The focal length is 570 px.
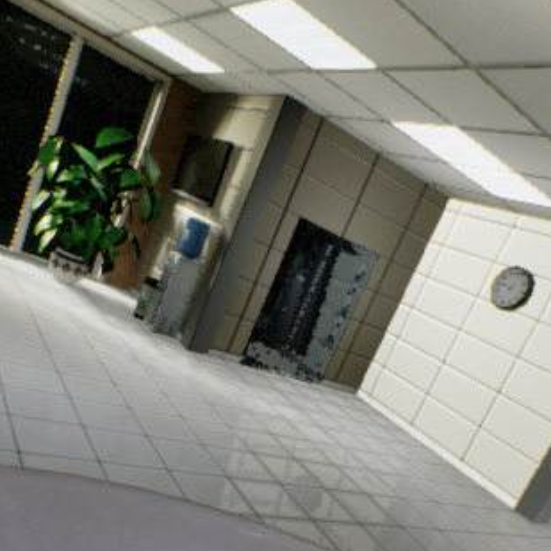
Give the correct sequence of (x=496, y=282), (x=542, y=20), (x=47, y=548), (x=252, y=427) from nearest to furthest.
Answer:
1. (x=47, y=548)
2. (x=542, y=20)
3. (x=252, y=427)
4. (x=496, y=282)

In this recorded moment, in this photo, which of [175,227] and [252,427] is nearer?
[252,427]

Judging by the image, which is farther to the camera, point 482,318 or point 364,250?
point 364,250

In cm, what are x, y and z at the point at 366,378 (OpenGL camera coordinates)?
(146, -171, -901)

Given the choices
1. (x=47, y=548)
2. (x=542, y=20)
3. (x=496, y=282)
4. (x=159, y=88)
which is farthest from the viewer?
(x=159, y=88)

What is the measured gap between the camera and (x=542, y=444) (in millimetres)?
6370

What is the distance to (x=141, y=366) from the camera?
5927 mm

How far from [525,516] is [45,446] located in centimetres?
541

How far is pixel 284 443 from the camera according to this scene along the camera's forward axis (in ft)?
17.6

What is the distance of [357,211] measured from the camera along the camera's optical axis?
815 centimetres

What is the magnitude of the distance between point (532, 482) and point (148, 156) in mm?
6411

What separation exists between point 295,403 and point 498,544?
2.88 metres

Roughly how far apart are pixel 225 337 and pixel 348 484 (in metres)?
3.17

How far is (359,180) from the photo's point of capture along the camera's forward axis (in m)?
8.04

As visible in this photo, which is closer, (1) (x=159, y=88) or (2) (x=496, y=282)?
(2) (x=496, y=282)

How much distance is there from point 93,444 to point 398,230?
19.6ft

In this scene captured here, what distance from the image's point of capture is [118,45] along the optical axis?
29.0ft

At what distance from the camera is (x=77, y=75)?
8816mm

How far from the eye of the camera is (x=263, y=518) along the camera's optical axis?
3.67 metres

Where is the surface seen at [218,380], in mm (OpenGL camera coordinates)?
(-673, -1270, -6579)

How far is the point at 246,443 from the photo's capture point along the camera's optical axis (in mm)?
4956

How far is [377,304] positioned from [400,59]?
183 inches

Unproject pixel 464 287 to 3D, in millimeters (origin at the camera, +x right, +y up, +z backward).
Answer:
(2647, -243, -8102)
